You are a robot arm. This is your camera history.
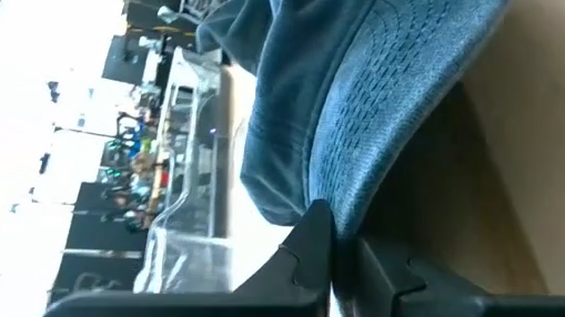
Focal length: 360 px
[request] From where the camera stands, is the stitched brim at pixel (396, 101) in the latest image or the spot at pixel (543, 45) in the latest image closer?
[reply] the stitched brim at pixel (396, 101) in the latest image
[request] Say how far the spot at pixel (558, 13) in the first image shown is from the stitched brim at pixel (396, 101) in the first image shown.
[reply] approximately 0.07 m
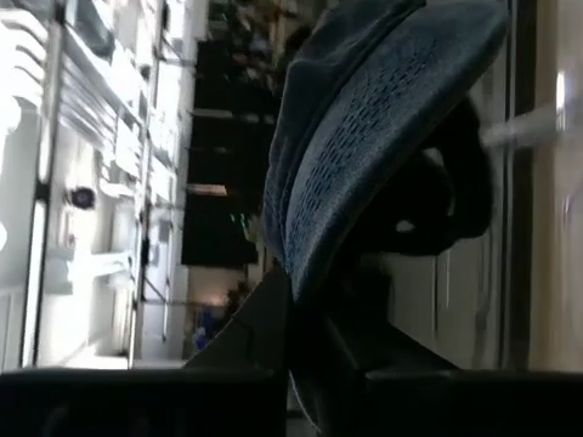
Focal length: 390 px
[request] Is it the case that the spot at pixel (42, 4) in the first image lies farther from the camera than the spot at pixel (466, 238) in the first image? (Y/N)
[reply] Y
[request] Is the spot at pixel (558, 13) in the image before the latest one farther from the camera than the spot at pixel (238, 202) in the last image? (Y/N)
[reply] N
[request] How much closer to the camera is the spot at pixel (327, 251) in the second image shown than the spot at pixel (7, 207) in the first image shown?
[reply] 3.45 m
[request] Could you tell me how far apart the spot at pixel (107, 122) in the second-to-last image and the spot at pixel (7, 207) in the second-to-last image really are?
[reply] approximately 1.17 m
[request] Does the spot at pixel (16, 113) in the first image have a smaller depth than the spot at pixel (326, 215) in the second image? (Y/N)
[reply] N
